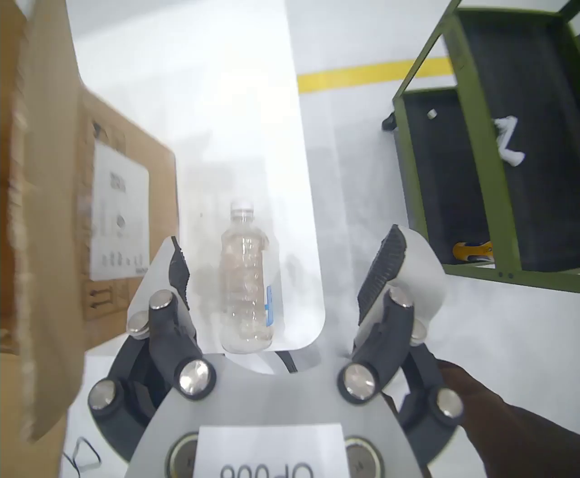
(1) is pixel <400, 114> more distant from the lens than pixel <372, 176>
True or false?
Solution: false
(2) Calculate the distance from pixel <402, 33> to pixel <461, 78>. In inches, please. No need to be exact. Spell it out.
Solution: thirty inches
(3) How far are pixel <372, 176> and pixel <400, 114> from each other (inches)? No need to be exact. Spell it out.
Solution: ten inches
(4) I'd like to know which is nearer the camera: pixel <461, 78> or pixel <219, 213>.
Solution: pixel <219, 213>
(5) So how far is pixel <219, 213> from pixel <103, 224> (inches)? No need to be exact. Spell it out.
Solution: six inches
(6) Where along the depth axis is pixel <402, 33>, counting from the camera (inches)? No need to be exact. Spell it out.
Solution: thirty-seven inches
